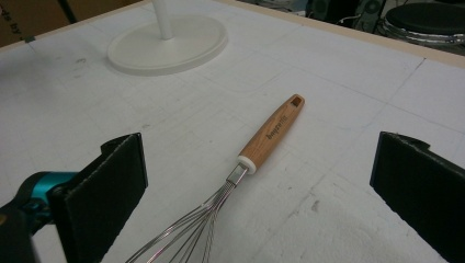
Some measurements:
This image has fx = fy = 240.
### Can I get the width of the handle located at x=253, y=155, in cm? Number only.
2.2

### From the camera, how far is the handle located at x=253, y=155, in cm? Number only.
20.5

